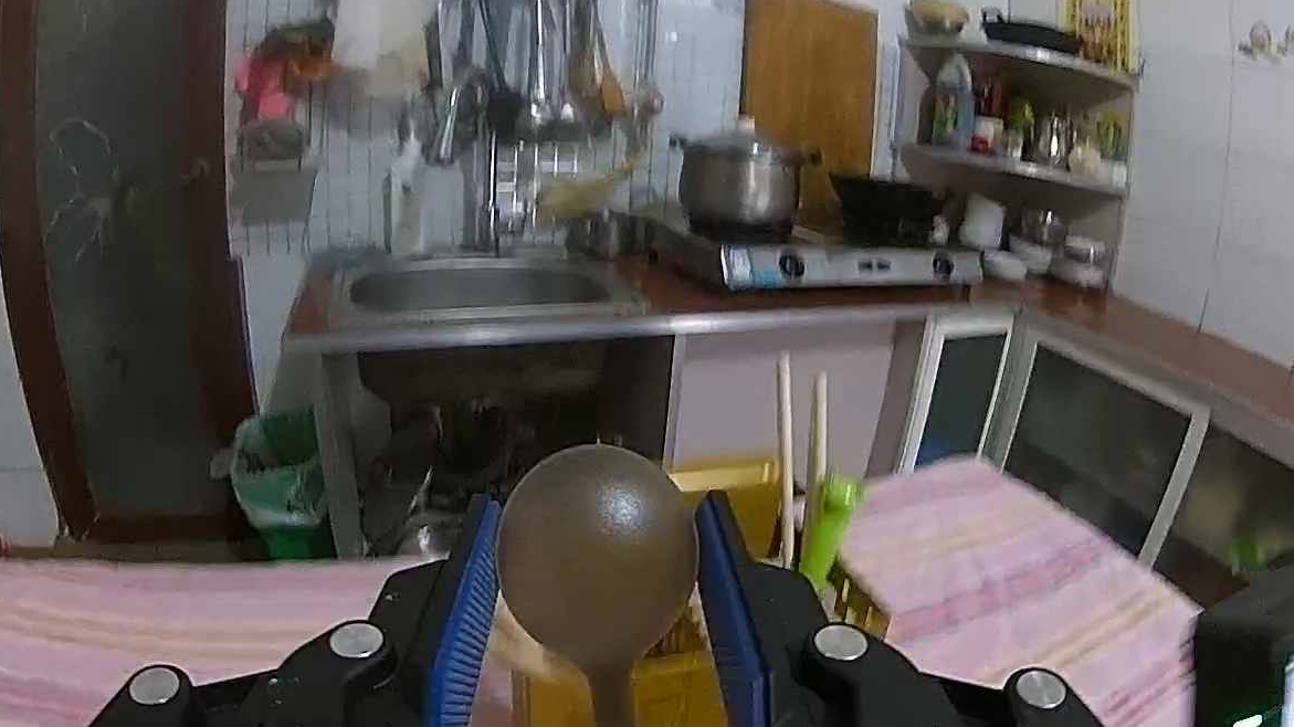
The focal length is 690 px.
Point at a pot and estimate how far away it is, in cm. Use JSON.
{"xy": [746, 180], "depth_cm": 124.8}
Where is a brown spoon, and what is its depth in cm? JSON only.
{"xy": [600, 567], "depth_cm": 10.9}
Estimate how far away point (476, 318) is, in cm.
102.6
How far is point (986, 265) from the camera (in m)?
1.641
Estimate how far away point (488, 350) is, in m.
1.095
